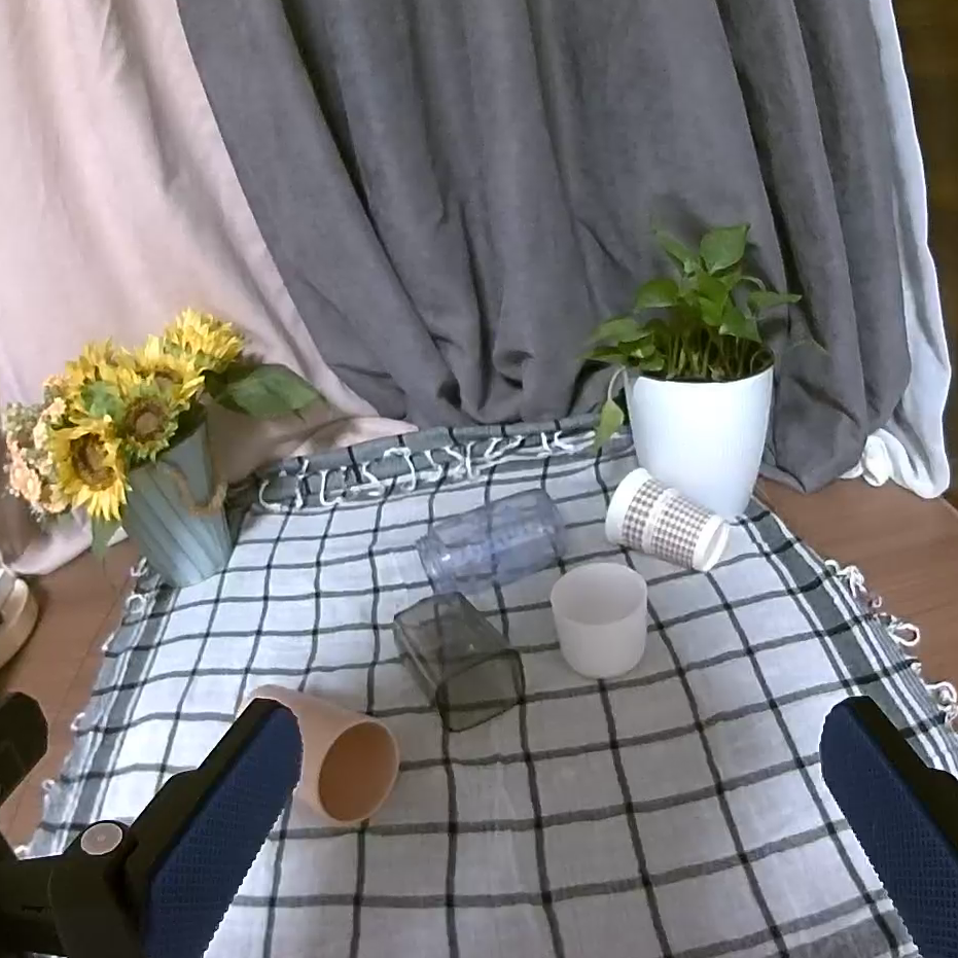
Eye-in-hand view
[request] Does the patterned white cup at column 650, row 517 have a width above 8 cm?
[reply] no
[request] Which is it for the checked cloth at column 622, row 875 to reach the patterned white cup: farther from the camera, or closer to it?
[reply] farther
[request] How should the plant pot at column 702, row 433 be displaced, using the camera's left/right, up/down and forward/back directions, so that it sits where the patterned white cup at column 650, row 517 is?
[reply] left: 5 cm, down: 7 cm, forward: 0 cm
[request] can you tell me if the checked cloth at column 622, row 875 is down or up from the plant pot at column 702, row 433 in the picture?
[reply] down
